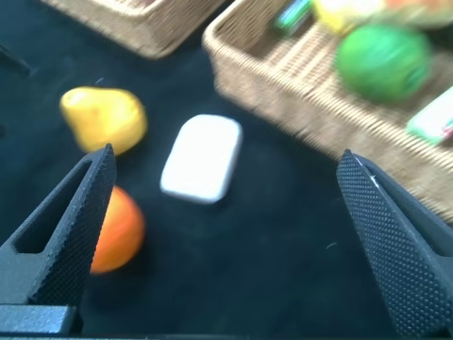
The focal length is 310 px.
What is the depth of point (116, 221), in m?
0.245
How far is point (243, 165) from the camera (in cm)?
30.8
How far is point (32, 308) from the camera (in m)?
0.066
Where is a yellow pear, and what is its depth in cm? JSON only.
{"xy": [104, 111], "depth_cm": 30.5}
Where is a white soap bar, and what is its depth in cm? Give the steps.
Position in the image: (200, 163)
Endpoints: (189, 201), (214, 116)
Span in the image = sqrt((214 - 189)**2 + (201 - 116)**2) = 89 px
Real span ~ 9.2 cm
Depth = focal length * real span / span in the image = 310 * 9.2 / 89 = 32.0 cm
